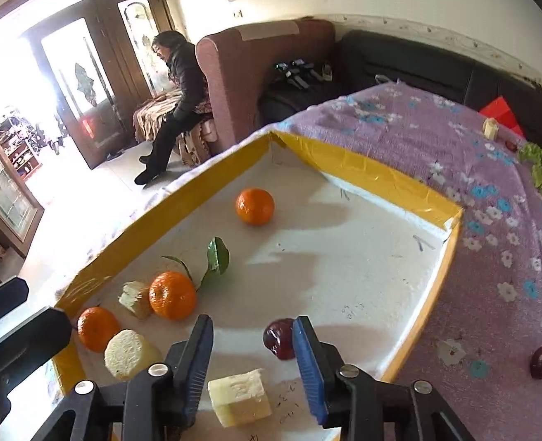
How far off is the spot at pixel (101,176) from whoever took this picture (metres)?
~2.135 m
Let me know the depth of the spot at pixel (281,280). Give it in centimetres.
~19.4 cm
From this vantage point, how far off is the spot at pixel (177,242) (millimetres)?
~233 mm
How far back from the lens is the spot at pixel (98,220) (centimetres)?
~160.0 cm
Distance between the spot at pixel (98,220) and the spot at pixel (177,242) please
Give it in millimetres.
~1825 mm
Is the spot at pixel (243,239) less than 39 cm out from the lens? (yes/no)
yes
